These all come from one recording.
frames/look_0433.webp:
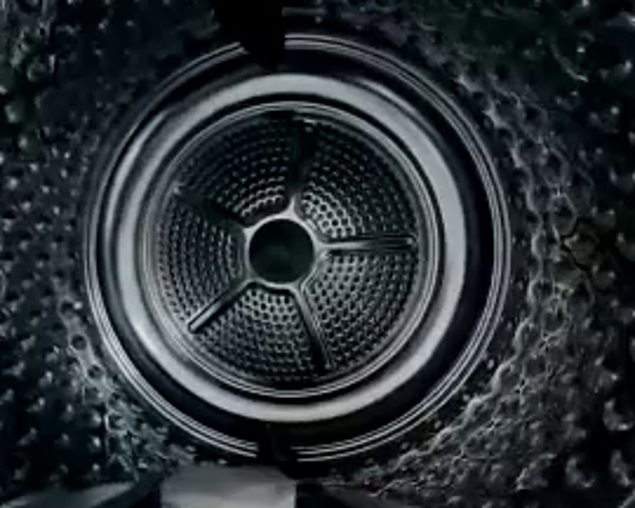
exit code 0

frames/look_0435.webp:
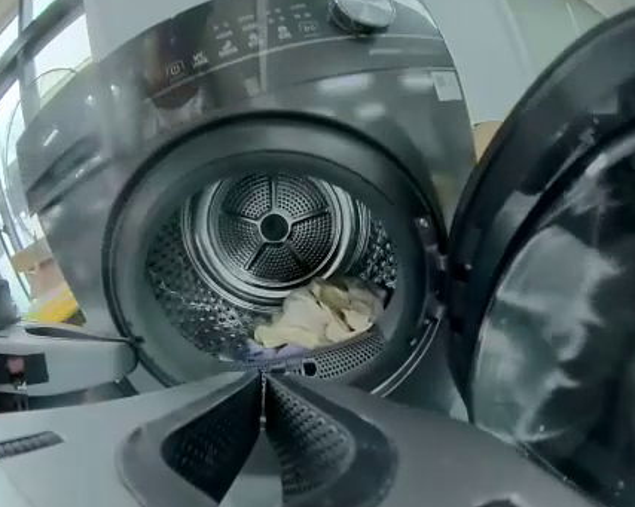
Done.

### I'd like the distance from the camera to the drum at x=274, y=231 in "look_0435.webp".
28.3 inches

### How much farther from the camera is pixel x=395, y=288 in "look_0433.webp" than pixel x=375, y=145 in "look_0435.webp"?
10.9 inches

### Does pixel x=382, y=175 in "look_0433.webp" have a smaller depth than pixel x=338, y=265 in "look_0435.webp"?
yes

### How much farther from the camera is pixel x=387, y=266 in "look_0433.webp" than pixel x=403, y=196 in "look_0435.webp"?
10.0 inches

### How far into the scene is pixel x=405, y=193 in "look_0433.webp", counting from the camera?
19.6 inches

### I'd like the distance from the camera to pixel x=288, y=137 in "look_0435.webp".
8.0 inches

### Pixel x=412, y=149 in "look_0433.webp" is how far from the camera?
19.2 inches

